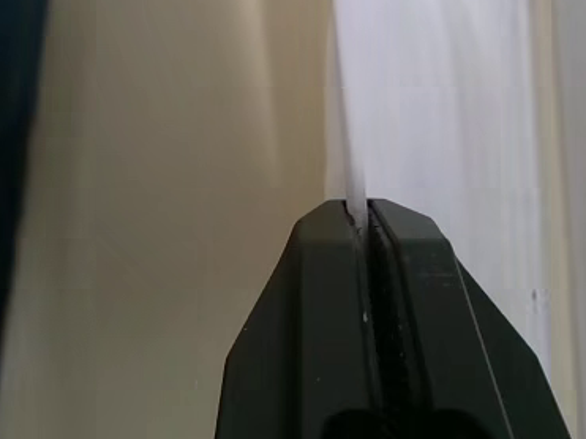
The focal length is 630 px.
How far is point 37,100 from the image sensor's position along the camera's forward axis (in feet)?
0.349

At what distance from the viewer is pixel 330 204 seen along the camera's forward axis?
0.095 meters

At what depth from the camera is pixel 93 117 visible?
0.364 feet

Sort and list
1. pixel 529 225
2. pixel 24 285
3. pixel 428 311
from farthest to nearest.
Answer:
pixel 529 225 → pixel 24 285 → pixel 428 311

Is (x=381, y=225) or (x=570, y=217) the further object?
(x=570, y=217)

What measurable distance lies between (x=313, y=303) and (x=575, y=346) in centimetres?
15.3

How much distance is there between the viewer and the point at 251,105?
132mm

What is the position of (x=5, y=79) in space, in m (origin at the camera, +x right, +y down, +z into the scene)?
(-0.047, -0.023, 0.100)

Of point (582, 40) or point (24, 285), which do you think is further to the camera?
point (582, 40)

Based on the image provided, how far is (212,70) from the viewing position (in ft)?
0.415

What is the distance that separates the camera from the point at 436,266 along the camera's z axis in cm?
7.4

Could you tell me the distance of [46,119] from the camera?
0.108 meters

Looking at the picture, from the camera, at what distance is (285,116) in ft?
0.448

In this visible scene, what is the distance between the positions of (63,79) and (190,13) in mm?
31

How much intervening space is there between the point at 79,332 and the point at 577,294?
0.152 meters

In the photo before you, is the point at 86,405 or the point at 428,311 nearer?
the point at 428,311

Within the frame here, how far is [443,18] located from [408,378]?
11.4 centimetres

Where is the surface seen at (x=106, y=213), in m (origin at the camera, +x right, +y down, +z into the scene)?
(-0.033, -0.001, 0.110)

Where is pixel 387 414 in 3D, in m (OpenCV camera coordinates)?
(0.010, 0.020, 0.066)

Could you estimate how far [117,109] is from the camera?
0.373 ft

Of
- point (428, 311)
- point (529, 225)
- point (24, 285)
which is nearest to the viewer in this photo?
point (428, 311)

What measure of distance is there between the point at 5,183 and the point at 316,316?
61mm
